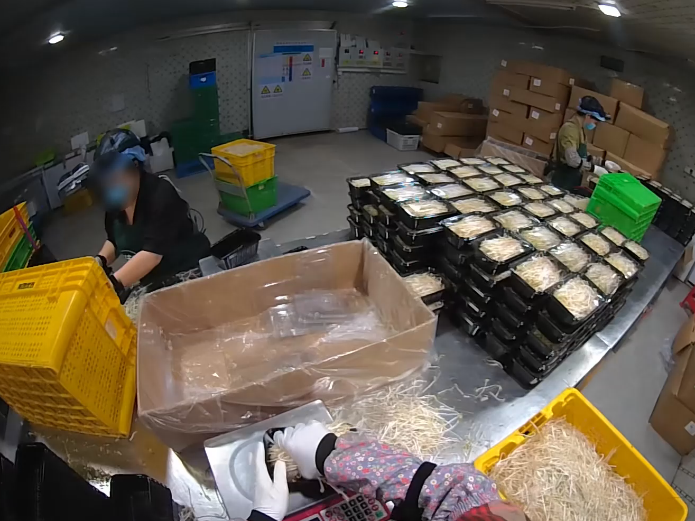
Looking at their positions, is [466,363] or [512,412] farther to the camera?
[466,363]

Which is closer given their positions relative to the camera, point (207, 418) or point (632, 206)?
point (207, 418)

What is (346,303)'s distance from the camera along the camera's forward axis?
1.080m

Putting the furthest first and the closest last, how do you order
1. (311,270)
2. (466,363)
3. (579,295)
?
(311,270) > (466,363) > (579,295)

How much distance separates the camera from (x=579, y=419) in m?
0.666

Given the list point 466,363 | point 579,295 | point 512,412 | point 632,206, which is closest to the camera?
point 579,295

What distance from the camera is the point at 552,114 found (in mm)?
3406

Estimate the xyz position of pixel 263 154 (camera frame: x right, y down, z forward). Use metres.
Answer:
(-0.749, -0.920, 2.680)

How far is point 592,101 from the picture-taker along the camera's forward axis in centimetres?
188.0

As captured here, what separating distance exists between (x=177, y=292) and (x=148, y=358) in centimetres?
22.1

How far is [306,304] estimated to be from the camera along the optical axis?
3.398 ft

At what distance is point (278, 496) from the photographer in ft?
1.349

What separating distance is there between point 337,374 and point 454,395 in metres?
0.343

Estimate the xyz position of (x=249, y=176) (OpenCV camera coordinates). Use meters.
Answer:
(-0.851, -0.714, 2.633)

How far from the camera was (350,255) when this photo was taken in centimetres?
105.2

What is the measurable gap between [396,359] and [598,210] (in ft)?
5.333

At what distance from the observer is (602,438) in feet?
1.958

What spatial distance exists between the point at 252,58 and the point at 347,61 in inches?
79.04

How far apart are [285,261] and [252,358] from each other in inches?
12.17

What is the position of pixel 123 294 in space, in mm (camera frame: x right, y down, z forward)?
(-776, 107, 914)

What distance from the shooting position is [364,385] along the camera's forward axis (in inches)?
30.33

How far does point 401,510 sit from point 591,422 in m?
0.669

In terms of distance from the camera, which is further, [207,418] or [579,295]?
[579,295]
